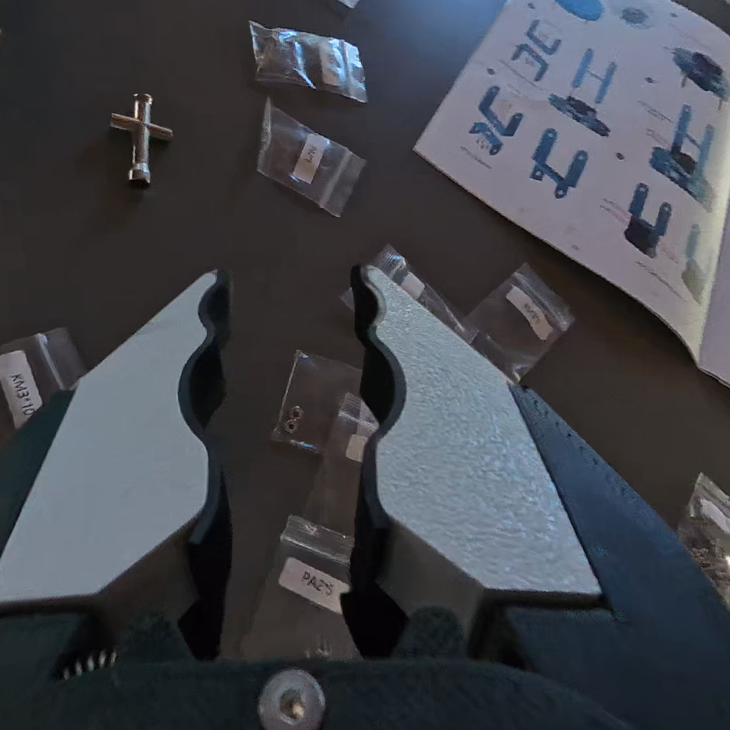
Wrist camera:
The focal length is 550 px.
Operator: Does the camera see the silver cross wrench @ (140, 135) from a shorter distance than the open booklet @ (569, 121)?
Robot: Yep
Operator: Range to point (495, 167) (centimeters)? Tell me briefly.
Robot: The camera is 31.7 cm from point (495, 167).
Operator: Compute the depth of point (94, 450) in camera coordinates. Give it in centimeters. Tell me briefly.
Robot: Point (94, 450) sits about 7.9 cm away.
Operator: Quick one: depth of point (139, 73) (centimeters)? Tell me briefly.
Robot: Depth: 23.4 cm.
